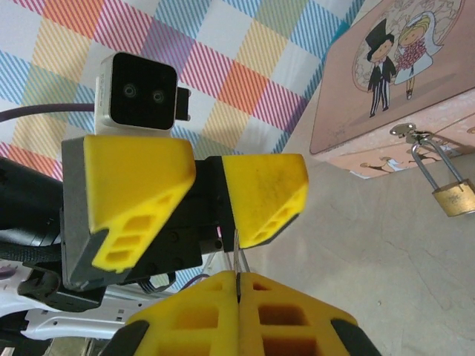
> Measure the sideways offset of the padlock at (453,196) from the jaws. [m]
0.186 right
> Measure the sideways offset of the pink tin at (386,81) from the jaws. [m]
0.144 right
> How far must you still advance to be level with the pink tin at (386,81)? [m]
0.225
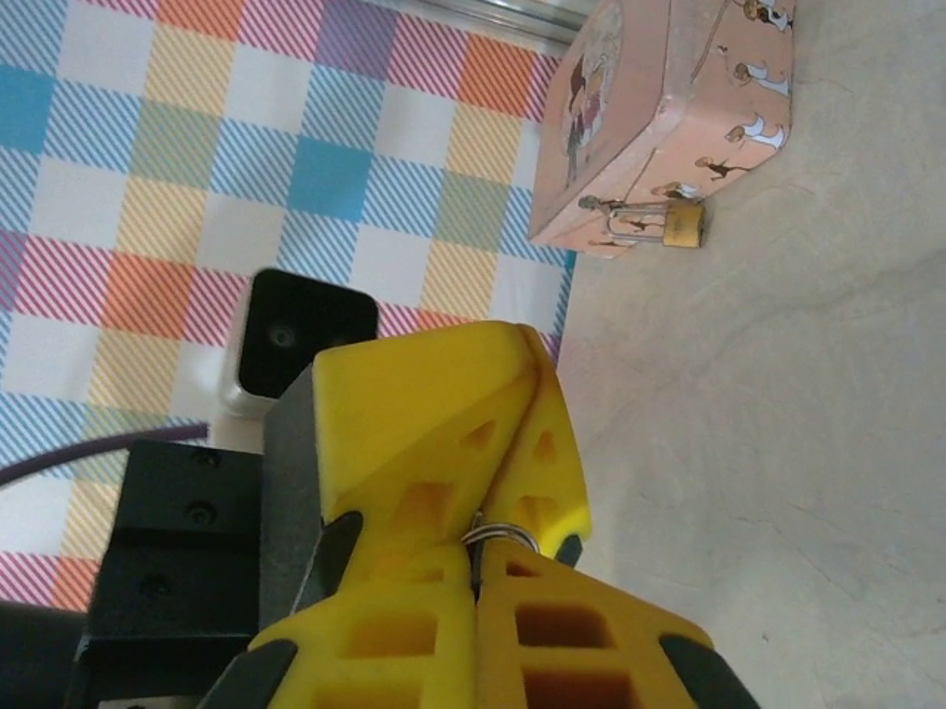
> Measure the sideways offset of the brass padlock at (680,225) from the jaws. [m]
0.152 right
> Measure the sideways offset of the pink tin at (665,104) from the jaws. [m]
0.112 right
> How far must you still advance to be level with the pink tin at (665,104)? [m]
0.297
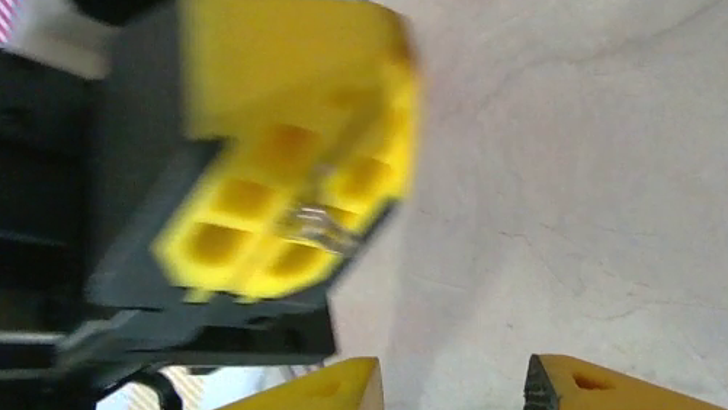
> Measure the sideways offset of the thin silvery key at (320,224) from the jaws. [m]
0.027 left
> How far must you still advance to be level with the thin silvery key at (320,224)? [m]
0.031
